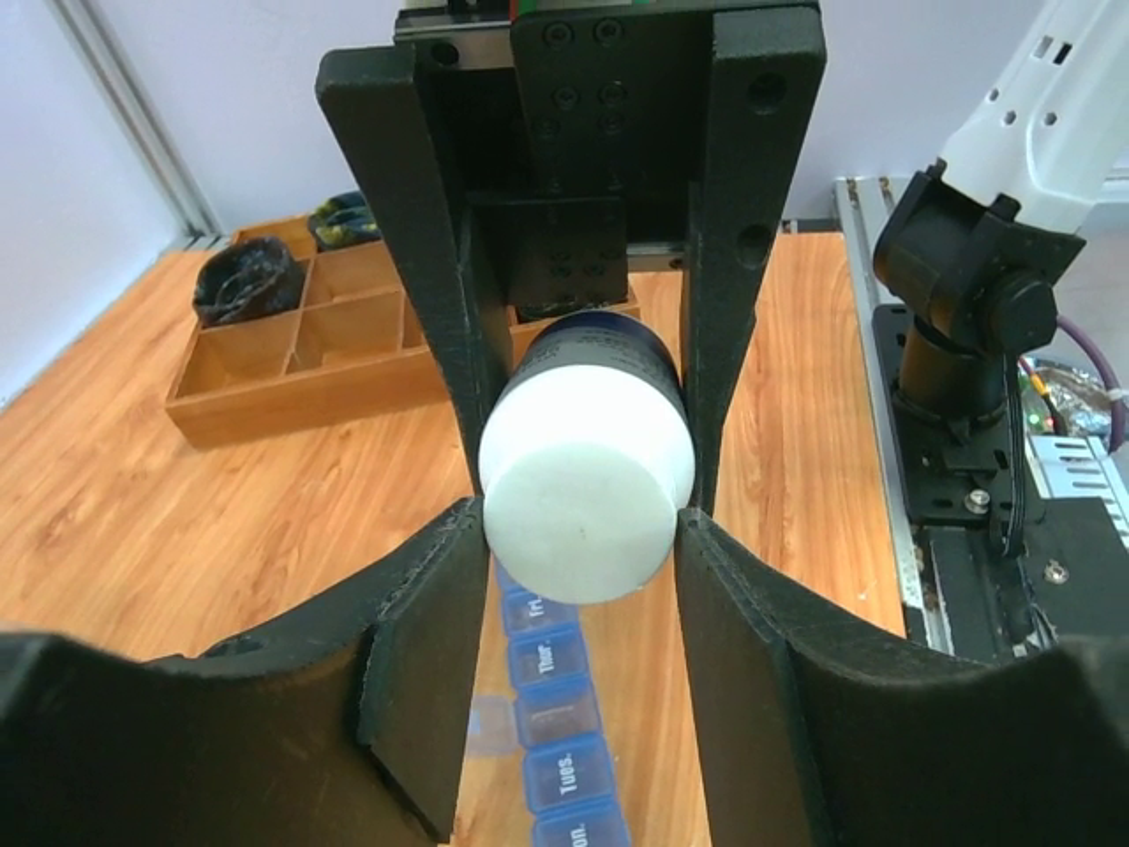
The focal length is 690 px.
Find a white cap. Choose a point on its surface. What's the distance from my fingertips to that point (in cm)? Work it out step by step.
Where the fingertips would meet: at (571, 515), depth ≈ 14.9 cm
White cap: at (583, 494), depth ≈ 13.5 cm
Forward = object depth - fingertip depth = 13.5 - 14.9 = -1.4 cm
Right of the fingertips ≈ 0.2 cm
Down from the fingertips ≈ -0.6 cm
Total distance = sqrt(forward^2 + right^2 + down^2) = sqrt((-1.4)^2 + 0.2^2 + (-0.6)^2) = 1.5 cm
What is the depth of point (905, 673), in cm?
6.2
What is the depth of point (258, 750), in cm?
5.4
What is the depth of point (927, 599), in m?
0.360
